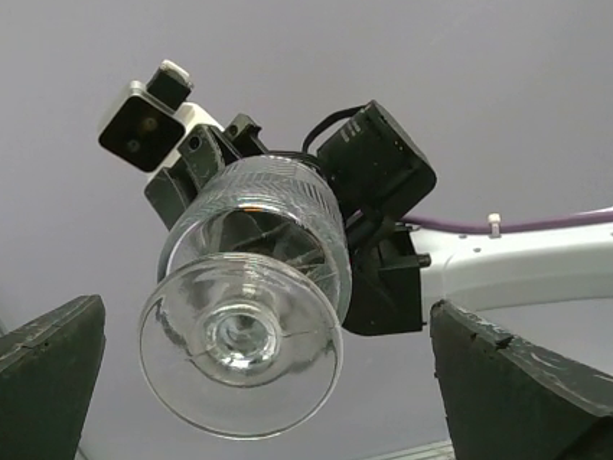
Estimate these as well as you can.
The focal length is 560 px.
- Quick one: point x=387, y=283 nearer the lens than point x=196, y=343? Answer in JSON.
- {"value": false}
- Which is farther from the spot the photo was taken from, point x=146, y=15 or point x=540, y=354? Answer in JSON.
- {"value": "point x=146, y=15"}
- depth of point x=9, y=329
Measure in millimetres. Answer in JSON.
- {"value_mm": 796}
